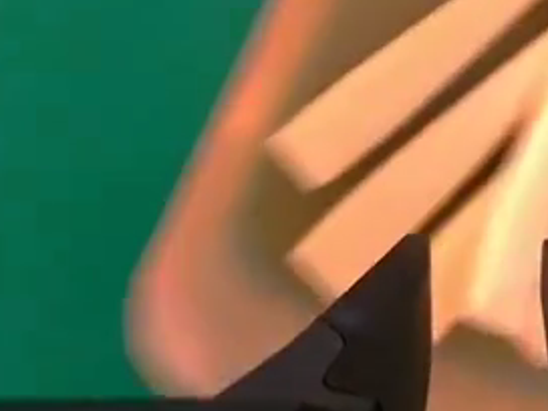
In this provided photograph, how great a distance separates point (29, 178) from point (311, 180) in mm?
72

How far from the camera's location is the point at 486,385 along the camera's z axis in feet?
0.571

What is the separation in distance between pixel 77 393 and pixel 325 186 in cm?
8.4

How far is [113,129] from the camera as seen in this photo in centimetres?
18.4

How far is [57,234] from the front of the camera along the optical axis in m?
0.186

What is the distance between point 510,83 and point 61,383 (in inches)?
5.64

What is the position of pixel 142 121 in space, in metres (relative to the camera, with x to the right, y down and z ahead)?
(-0.034, -0.023, 0.184)

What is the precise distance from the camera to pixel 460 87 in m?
0.176

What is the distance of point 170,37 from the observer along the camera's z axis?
0.182 metres

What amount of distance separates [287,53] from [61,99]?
0.195 ft

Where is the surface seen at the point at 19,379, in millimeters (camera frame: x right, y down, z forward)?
(-62, 44, 189)

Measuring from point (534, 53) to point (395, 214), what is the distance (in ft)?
0.199

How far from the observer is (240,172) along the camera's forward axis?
16.9 cm

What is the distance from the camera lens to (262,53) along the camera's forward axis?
0.548 ft

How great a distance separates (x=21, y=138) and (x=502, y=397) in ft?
0.470

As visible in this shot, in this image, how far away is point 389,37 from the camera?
6.91 inches

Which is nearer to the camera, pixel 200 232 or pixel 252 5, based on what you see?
pixel 200 232

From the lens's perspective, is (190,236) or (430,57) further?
(430,57)

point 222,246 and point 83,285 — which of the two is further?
point 83,285

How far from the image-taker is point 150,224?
0.186 m

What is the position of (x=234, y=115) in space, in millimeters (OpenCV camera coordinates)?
(-9, -22, 164)
